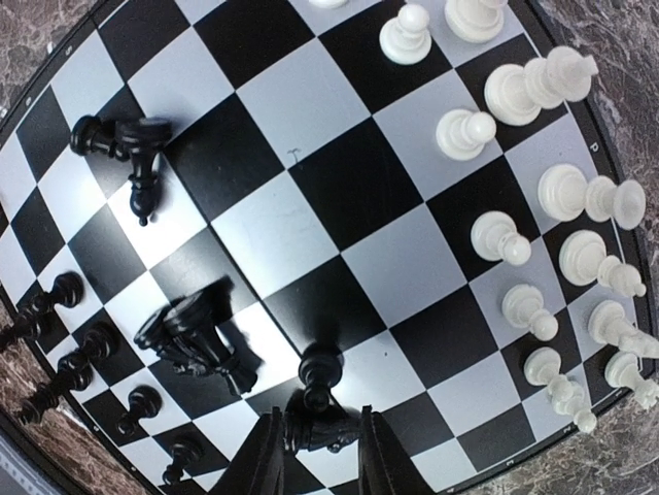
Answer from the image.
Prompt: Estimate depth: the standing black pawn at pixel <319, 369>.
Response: 11.7 centimeters

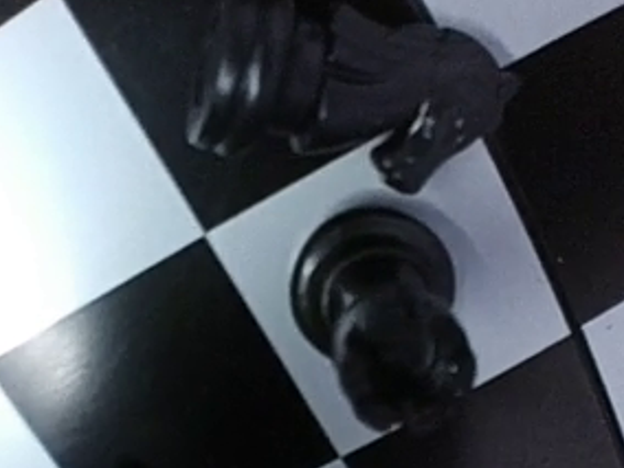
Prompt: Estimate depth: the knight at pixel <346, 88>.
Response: 6.8 centimeters

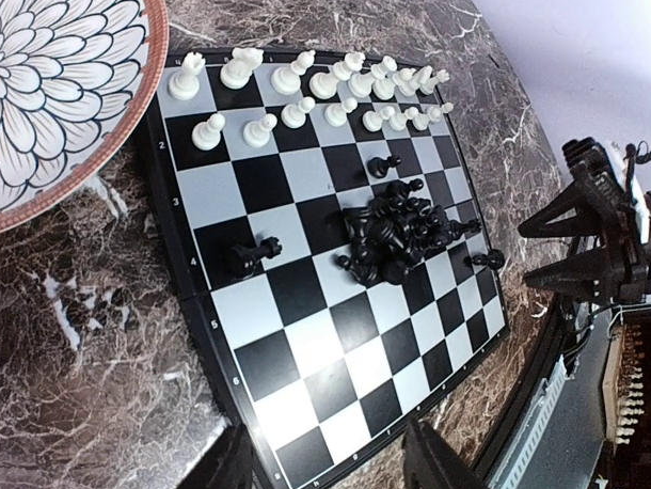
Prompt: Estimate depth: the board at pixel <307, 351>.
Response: 20.3 centimeters

